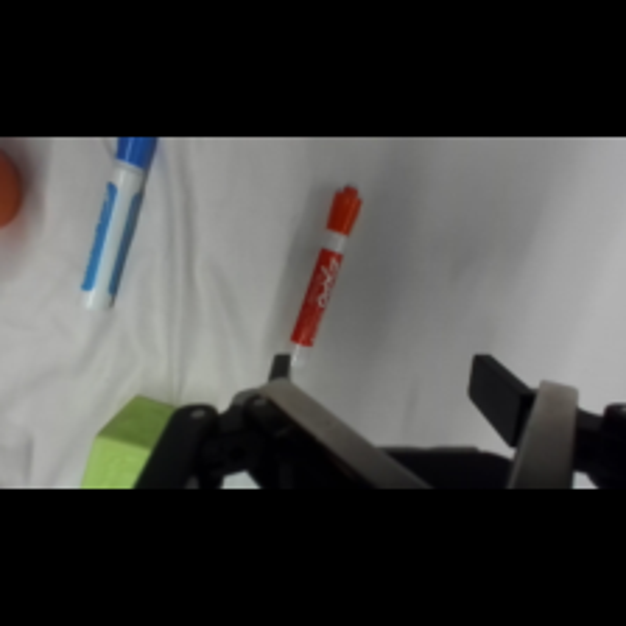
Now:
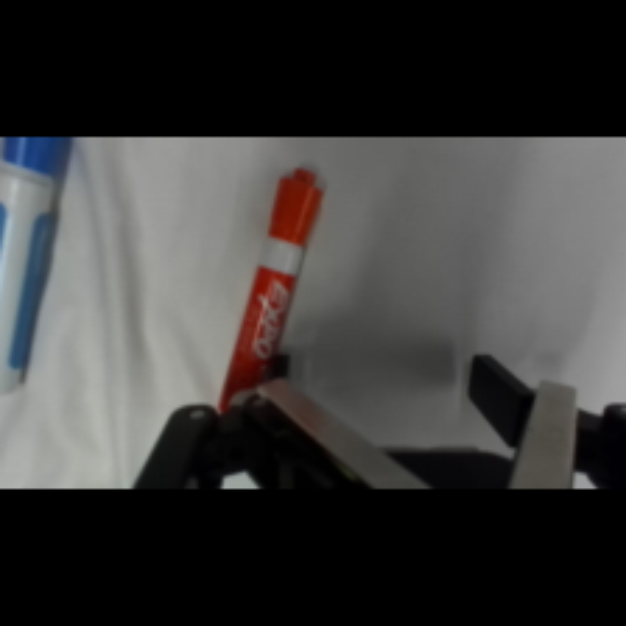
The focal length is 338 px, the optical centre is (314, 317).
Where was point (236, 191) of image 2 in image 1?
[261, 185]
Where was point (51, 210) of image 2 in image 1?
[140, 191]
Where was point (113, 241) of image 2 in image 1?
[178, 213]
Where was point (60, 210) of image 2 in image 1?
[144, 192]
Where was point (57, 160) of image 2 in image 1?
[147, 158]
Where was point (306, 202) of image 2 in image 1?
moved
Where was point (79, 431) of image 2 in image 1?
[147, 340]
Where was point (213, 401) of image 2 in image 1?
[238, 324]
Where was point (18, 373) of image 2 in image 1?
[110, 297]
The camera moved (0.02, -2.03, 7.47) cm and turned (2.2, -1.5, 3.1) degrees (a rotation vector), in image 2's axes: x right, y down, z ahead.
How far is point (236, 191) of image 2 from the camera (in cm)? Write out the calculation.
In image 1: (261, 185)
Lens distortion: small
With the camera's turn undone = (261, 185) rotated by (-2.2, 1.5, -3.1) degrees = (264, 203)
Disparity in x = 264 - 236 = 28 px
Pixels from centre = 264 - 314 = -50 px
Depth = (focal length * move right - pixels from centre * move ahead) / disparity = (338 * 0.02 - (-50) * 7.47) / 28 = (6.76 - (-373.5)) / 28 = 380.26 / 28 = 13.6 cm
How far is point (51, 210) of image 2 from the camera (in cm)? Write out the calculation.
In image 1: (140, 191)
Lens distortion: small
With the camera's turn undone = (140, 191) rotated by (-2.2, 1.5, -3.1) degrees = (147, 216)
Disparity in x = 147 - 51 = 96 px
Pixels from centre = 147 - 314 = -167 px
Depth = (focal length * move right - pixels from centre * move ahead) / disparity = (338 * 0.02 - (-167) * 7.47) / 96 = (6.76 - (-1247.49)) / 96 = 1254.25 / 96 = 13.1 cm
